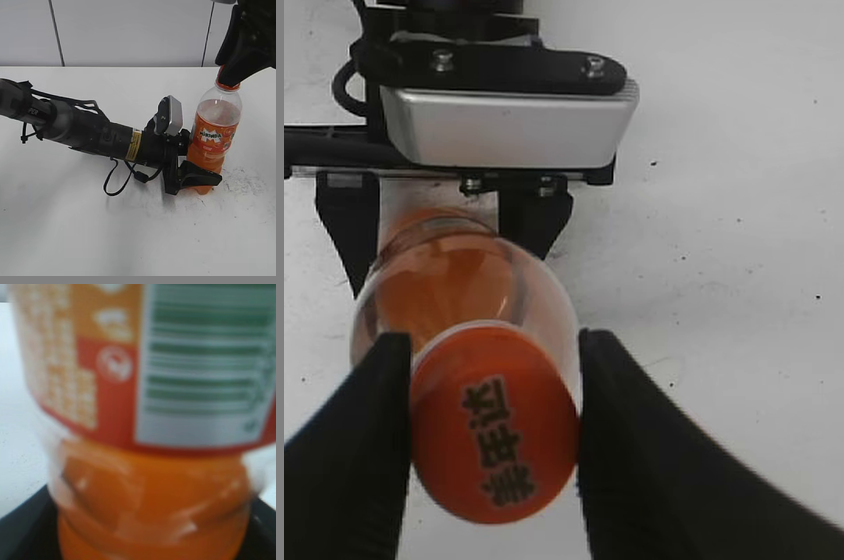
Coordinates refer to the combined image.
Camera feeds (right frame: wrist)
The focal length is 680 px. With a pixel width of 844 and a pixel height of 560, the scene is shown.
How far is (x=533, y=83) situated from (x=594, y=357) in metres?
0.096

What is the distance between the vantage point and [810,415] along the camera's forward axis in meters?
0.379

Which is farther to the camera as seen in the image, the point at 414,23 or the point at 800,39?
the point at 800,39

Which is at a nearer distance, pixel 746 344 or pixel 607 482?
pixel 607 482

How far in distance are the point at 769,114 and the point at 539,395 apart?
29.7 cm

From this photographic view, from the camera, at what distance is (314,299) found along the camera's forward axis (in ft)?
1.079

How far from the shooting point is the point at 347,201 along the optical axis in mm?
255

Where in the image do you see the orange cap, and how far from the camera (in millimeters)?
[494, 420], 102 millimeters

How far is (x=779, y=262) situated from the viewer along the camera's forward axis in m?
0.369

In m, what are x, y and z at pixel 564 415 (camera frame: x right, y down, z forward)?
(0.000, 0.021, 0.107)

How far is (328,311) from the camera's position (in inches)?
13.02

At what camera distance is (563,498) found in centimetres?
36.1

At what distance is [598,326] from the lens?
1.168ft

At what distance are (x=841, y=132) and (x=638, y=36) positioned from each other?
118 millimetres

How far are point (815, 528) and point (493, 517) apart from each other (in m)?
0.050

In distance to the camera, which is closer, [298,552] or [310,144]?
[298,552]

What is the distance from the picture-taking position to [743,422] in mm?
374

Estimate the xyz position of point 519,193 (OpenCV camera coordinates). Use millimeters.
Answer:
(-17, -34, 266)
